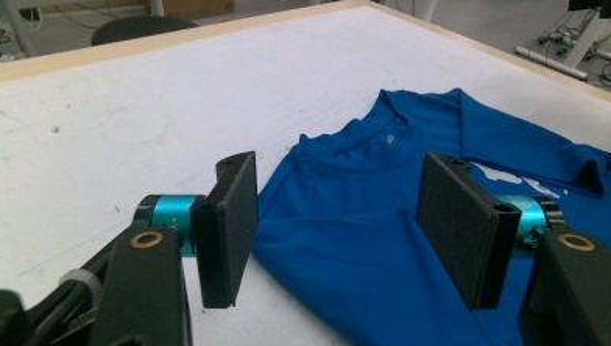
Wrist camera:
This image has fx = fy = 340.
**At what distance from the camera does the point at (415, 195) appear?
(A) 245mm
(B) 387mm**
(A)

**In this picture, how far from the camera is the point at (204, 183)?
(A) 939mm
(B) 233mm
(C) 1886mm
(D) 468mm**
(B)

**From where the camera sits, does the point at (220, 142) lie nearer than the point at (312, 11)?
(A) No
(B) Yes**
(B)

